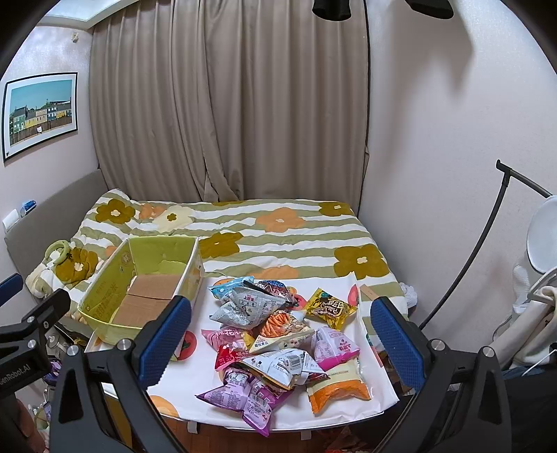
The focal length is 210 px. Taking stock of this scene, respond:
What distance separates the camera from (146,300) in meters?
0.469

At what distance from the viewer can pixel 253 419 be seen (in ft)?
0.756

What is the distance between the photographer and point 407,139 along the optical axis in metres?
0.863

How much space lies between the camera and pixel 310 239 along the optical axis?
1027 millimetres

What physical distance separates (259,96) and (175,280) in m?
1.251

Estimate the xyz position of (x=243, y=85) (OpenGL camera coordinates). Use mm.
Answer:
(-244, 1036, -1178)

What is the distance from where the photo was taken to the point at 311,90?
1.179 metres

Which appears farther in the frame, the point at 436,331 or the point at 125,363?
the point at 436,331

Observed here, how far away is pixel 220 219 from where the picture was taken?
118.9 centimetres

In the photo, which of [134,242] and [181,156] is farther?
[181,156]

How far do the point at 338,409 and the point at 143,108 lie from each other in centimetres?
187.2

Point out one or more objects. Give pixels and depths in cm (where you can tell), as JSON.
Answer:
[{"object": "empty green cardboard box", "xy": [139, 286], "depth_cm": 50.5}, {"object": "small table", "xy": [369, 380], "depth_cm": 30.2}, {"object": "black lamp stand", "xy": [483, 236]}, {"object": "green striped flower quilt", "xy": [285, 230], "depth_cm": 110.7}]

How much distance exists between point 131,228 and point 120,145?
757mm

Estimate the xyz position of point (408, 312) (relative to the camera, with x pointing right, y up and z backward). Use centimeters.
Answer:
(60.0, -34.6, -81.8)

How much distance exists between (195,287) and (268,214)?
31.37 inches

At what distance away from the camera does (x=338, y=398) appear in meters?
0.285

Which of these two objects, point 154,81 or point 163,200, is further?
point 163,200

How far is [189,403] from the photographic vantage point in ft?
0.894
